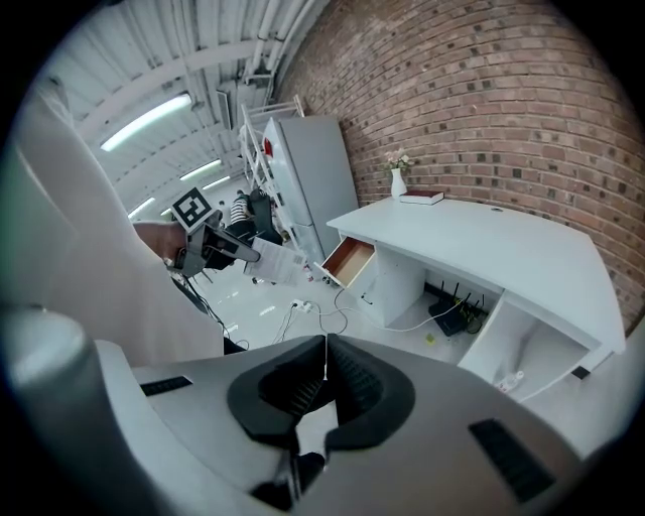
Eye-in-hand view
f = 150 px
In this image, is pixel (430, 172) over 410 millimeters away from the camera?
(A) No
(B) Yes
(B) Yes
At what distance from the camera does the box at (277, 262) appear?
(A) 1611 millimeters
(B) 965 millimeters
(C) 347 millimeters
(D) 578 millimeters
(C) 347 millimeters
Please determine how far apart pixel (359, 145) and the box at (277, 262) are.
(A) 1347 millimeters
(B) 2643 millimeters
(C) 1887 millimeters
(A) 1347 millimeters
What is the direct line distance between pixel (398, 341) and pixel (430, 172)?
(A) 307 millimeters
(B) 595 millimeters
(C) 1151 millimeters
(C) 1151 millimeters
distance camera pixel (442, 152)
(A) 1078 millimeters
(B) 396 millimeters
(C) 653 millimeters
(C) 653 millimeters
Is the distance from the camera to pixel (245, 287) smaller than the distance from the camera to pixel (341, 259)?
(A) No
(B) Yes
(A) No
